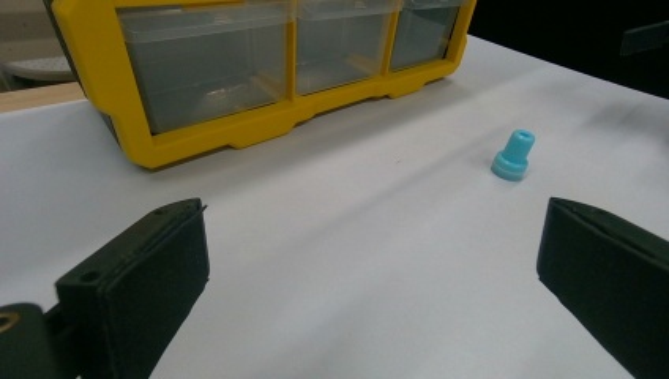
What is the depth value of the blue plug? 0.278 metres
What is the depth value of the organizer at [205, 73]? 0.241 metres
